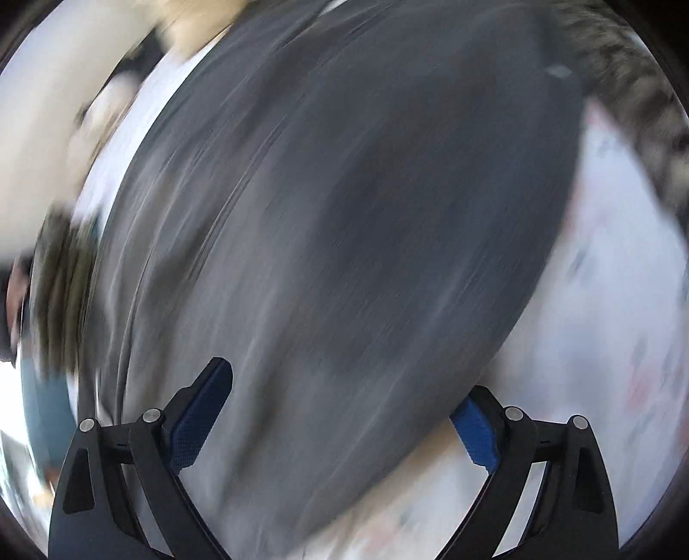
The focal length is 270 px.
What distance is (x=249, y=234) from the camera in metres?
0.153

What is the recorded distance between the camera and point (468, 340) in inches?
3.68

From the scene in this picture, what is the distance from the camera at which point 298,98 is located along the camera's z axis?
0.148 meters

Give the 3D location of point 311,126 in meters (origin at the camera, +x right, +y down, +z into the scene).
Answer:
(-0.014, -0.098, 0.141)

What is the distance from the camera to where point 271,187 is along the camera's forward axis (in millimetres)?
149

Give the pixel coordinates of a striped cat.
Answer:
(637,99)

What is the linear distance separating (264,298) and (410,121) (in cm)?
12.5

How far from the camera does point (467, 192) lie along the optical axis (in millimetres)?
101

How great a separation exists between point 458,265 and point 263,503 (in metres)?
0.190

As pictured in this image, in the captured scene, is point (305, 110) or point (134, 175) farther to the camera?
point (134, 175)

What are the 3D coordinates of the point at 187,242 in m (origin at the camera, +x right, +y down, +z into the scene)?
(-0.105, -0.032, 0.168)

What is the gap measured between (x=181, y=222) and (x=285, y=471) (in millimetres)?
184

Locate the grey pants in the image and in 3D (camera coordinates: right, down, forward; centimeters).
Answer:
[344, 215], at (0.5, -3.5, 12.6)

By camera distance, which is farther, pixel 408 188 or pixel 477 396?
pixel 408 188

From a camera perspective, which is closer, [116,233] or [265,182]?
[265,182]

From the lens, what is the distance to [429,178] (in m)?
0.109

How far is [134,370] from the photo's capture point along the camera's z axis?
0.194 meters

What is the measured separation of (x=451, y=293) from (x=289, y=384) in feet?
0.301

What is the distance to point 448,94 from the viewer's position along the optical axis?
0.106 meters
